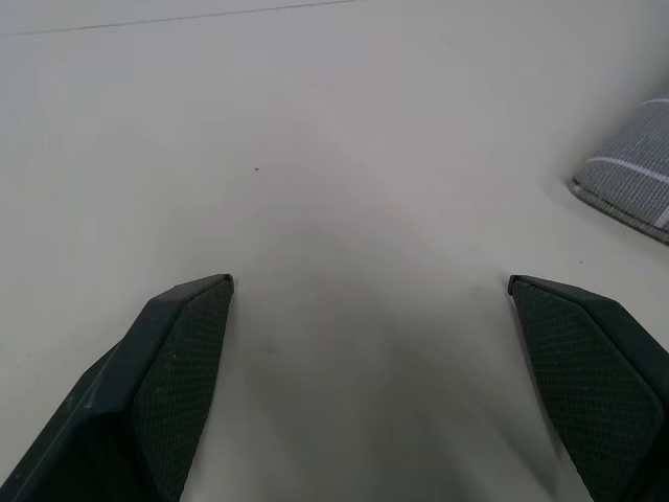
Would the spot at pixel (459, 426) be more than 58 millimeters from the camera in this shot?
yes

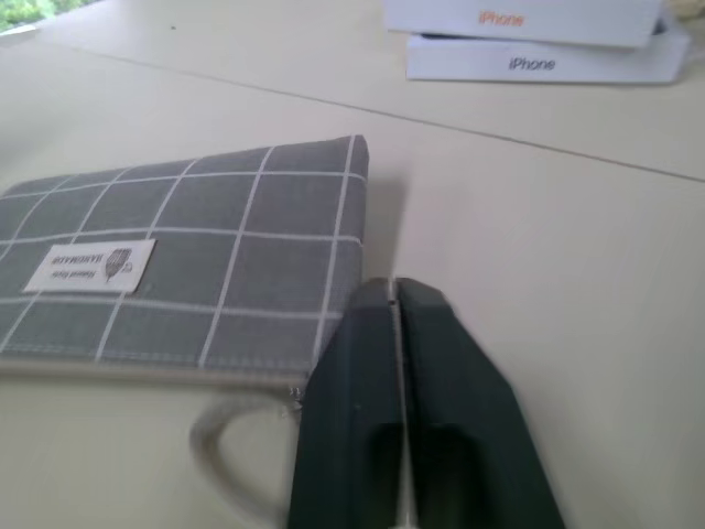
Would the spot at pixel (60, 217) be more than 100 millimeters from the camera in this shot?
yes

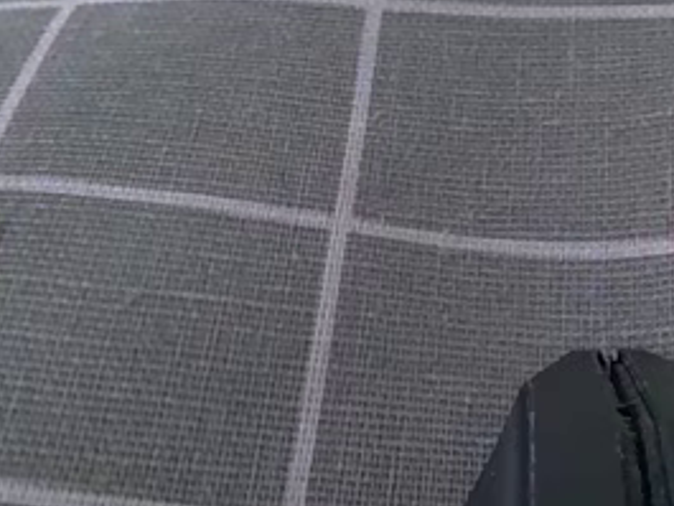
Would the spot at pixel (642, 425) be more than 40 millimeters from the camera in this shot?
yes

